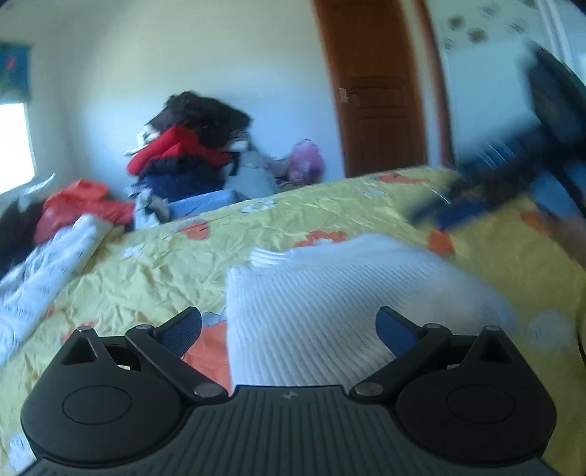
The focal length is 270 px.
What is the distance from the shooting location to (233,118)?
1.987 meters

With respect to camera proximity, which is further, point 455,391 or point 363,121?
point 363,121

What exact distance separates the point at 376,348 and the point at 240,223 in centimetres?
48.8

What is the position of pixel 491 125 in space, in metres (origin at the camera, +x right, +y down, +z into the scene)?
(0.926, -0.544, 0.907)

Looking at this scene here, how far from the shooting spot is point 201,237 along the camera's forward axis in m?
0.565

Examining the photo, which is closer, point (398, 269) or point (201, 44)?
point (398, 269)

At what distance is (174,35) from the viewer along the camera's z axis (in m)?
1.750

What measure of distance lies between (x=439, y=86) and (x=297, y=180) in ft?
4.028

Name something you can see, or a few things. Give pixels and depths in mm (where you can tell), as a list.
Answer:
- yellow flowered bedspread [165,256]: 503 mm
- brown door [374,92]: 2092 mm
- white rumpled quilt [44,278]
- white ribbed garment [329,293]: 222 mm

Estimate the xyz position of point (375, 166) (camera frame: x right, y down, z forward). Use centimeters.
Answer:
(79.4, -72.0, 235.9)

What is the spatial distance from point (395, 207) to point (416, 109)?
225.7 centimetres

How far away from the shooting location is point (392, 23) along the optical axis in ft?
5.941

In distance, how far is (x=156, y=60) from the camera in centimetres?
182.6

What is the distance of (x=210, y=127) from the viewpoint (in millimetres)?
1772

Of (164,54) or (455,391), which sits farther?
(164,54)

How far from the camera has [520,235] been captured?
333 mm

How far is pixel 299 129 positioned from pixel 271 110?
0.967ft

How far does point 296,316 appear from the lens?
200 millimetres
